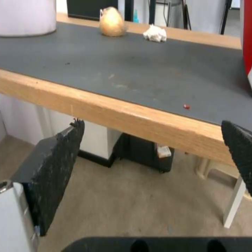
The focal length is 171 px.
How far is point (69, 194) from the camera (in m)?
1.063
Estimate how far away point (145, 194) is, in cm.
111.5
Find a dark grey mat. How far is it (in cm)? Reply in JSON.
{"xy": [120, 66], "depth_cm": 33.0}
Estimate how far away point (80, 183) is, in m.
1.129
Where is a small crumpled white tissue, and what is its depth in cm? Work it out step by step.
Pixel: (154, 34)
Opposite edges: (146, 30), (166, 37)
Size in pixels = √((166 − 146)² + (37 − 30)²) = 21 px
Real size ≈ 6.3 cm
Distance = focal length × real size / size in pixels = 171 × 6.3 / 21 = 51.3 cm
